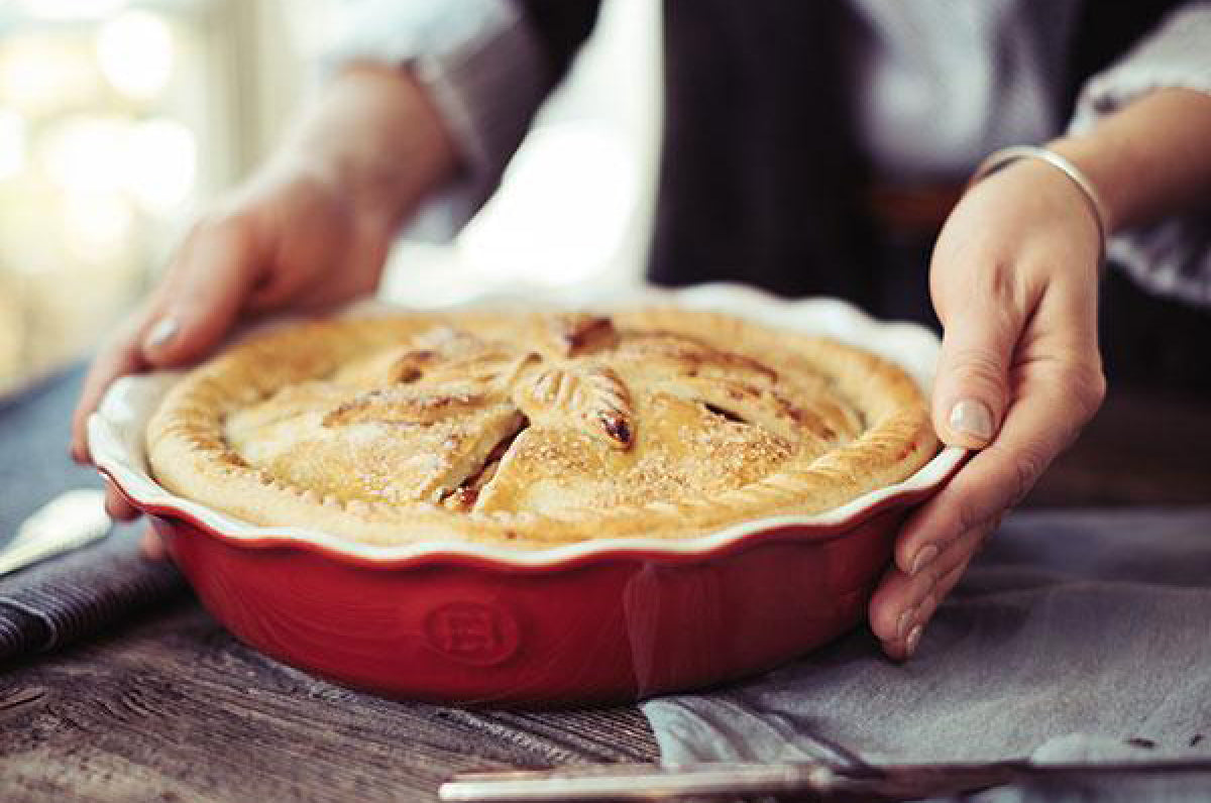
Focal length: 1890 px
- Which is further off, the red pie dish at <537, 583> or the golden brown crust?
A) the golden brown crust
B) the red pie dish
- A) the golden brown crust
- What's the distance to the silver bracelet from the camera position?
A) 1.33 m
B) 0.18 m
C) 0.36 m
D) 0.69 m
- D) 0.69 m
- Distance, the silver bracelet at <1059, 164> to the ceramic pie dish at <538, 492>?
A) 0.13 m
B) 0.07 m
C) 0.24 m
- C) 0.24 m
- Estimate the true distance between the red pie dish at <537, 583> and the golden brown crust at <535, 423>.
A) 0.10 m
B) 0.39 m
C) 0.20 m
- A) 0.10 m
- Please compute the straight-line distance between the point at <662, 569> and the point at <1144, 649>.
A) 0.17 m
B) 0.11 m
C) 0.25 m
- A) 0.17 m
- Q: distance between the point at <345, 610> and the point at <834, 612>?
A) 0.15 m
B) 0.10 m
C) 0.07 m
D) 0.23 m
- A) 0.15 m
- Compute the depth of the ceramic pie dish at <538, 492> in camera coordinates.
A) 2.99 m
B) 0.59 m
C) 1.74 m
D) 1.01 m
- B) 0.59 m
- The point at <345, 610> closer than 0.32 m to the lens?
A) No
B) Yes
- A) No
